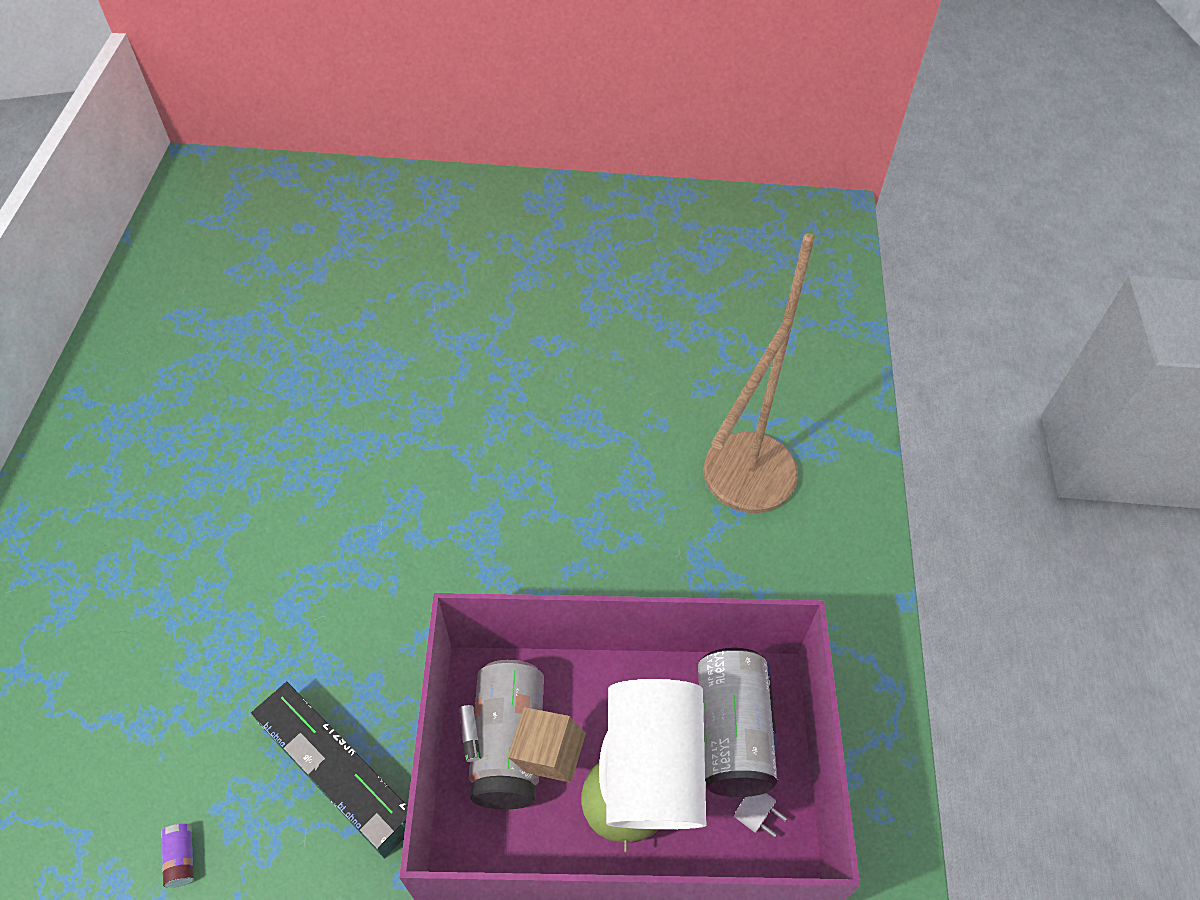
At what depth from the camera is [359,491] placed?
1178 millimetres

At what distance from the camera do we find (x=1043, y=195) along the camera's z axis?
8.479ft

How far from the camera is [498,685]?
38.26 inches

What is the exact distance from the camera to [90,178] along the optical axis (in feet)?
4.351

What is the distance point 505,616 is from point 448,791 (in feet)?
0.582

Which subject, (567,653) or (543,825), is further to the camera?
(567,653)

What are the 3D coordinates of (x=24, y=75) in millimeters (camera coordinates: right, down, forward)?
(-1557, -1013, 2704)

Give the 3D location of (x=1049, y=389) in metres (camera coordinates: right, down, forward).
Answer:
(0.997, -0.134, 2.216)

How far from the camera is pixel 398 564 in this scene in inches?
44.22

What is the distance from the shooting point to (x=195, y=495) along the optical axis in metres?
1.171

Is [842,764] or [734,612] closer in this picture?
[842,764]

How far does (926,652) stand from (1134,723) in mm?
372

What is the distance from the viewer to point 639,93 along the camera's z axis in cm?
139.3

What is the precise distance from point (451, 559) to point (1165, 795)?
135.9cm

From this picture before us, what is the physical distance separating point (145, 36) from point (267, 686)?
3.064 ft

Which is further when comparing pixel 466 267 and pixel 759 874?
pixel 466 267

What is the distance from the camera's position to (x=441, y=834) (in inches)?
37.59
